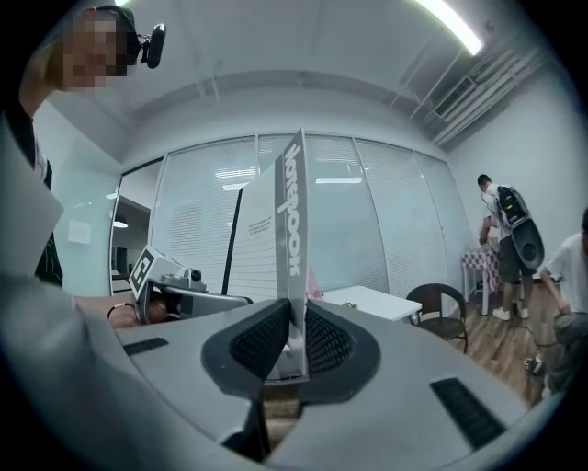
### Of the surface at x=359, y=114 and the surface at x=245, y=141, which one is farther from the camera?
The surface at x=359, y=114.

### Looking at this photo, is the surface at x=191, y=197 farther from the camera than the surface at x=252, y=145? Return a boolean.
False

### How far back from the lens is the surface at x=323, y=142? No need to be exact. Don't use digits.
One hundred forty-one centimetres.

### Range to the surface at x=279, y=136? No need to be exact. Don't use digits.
One hundred thirty-seven centimetres.

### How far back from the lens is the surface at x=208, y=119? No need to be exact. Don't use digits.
One hundred thirty-five centimetres.

